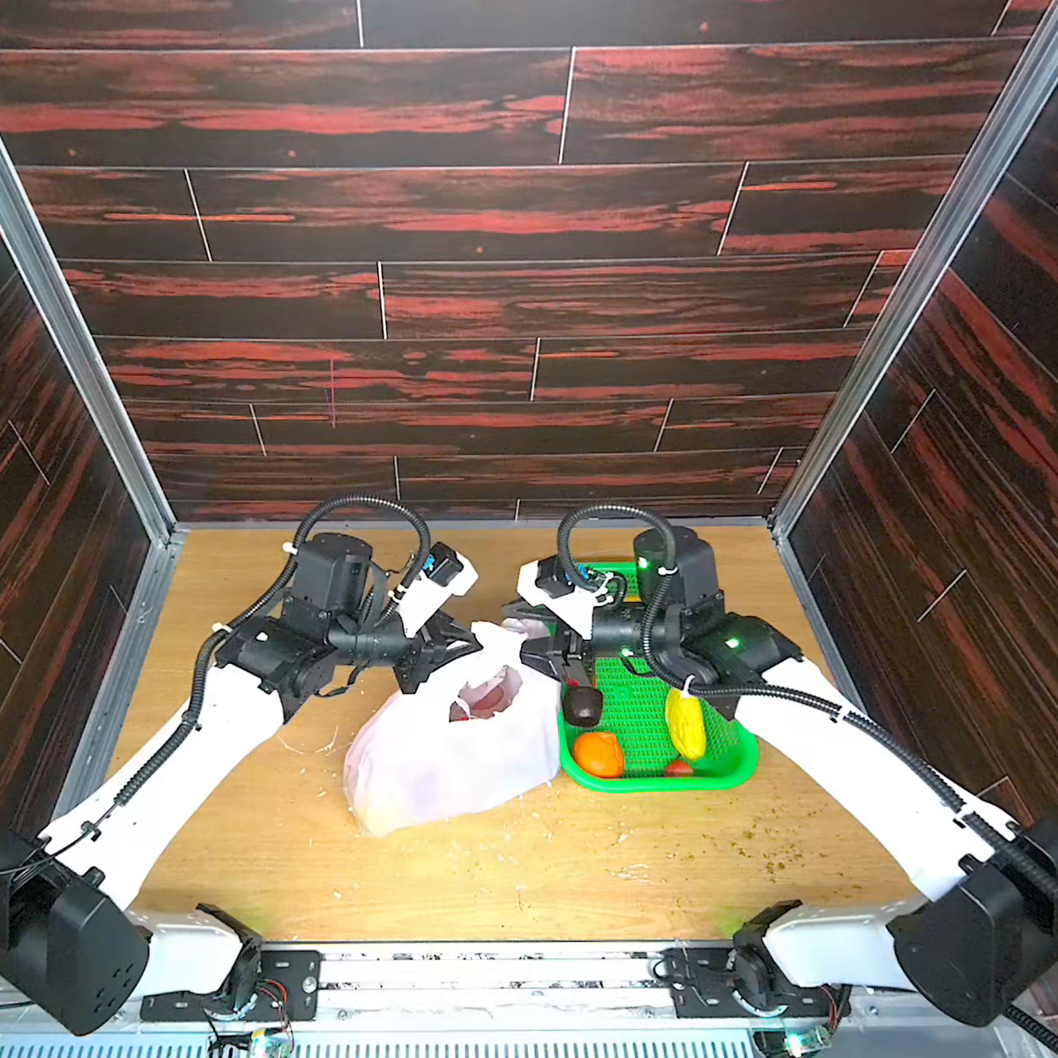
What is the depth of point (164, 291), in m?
0.901
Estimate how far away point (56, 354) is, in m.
0.943
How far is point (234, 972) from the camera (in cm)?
65.6
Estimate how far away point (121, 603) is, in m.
1.125
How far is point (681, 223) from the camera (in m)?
0.825
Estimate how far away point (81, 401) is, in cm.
100.6
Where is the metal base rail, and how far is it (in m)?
(390, 1000), 0.760 m
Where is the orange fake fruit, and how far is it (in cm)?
(599, 754), 86.7 cm
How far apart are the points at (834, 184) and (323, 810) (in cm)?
103.6
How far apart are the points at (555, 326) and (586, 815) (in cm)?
68.9
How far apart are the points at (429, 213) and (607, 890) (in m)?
0.888
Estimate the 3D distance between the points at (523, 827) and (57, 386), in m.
0.906
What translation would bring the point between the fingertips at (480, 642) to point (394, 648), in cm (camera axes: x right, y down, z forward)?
-9.0, 0.0, -7.5
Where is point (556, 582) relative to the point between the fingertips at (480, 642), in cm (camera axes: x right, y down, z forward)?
6.0, -6.5, -12.9
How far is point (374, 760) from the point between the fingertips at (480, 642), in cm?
18.3
